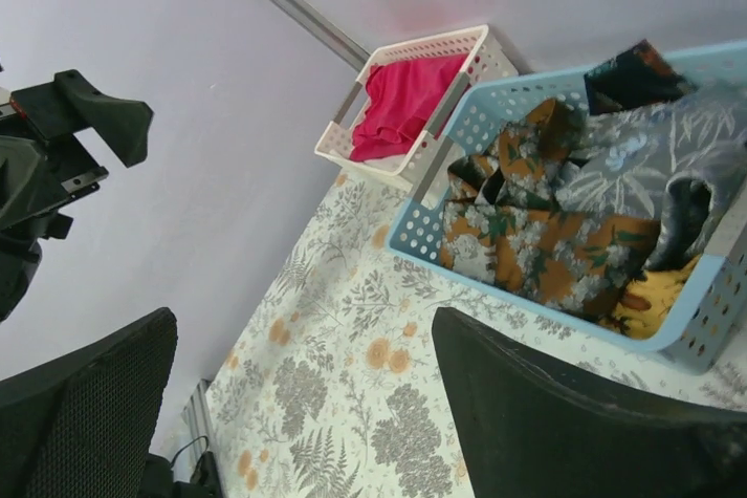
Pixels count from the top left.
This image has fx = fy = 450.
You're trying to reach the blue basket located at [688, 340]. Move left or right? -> right
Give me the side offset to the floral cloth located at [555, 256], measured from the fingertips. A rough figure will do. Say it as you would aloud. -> right: eighteen centimetres
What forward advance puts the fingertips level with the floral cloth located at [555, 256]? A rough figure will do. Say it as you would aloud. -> thirteen centimetres
